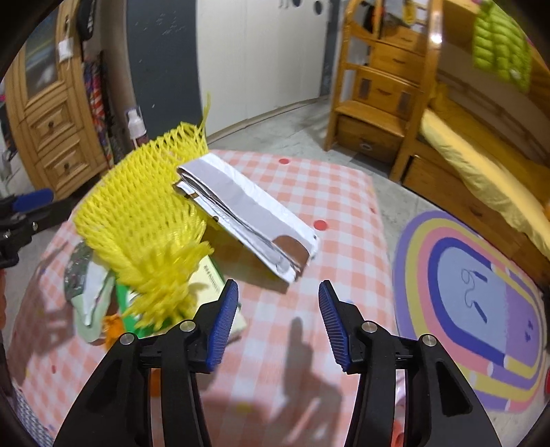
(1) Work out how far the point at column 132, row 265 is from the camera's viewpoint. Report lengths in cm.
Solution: approx. 11.9 cm
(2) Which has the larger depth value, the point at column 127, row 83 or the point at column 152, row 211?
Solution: the point at column 127, row 83
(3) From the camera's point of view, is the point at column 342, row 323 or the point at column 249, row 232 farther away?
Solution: the point at column 249, row 232
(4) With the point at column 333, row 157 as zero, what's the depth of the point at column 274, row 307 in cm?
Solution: approx. -100.1 cm
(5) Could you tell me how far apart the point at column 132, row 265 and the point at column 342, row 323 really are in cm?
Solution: approx. 13.3 cm
